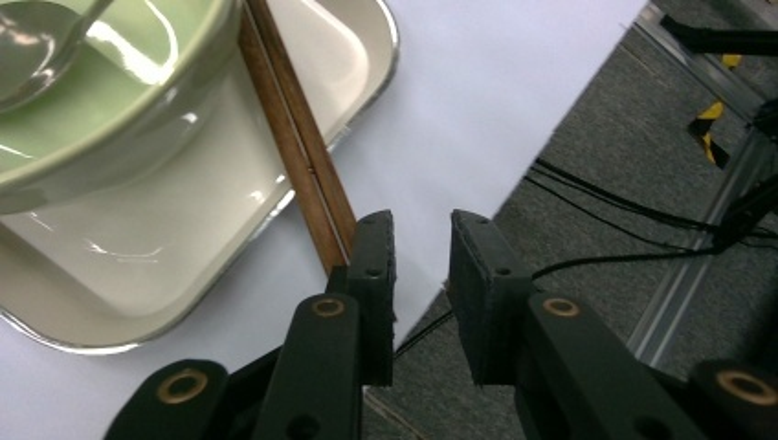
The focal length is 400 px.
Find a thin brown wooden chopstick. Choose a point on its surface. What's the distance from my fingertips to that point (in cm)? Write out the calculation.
Where the fingertips would meet: at (419, 250), depth ~ 11.2 cm
Thin brown wooden chopstick: at (316, 186), depth ~ 11.3 cm
Forward = object depth - fingertip depth = 11.3 - 11.2 = 0.1 cm
Right of the fingertips ~ -2.9 cm
Down from the fingertips ~ -1.8 cm
Total distance = sqrt(forward**2 + right**2 + down**2) = sqrt(0.1**2 + (-2.9)**2 + (-1.8)**2) = 3.4 cm
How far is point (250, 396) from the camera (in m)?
0.061
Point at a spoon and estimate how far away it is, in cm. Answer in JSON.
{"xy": [44, 30], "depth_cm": 11.2}
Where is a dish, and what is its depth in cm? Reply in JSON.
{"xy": [114, 257], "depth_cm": 12.6}
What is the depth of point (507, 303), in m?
0.076
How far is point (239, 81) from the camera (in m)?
0.143
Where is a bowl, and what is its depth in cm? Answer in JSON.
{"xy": [118, 116], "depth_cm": 7.2}
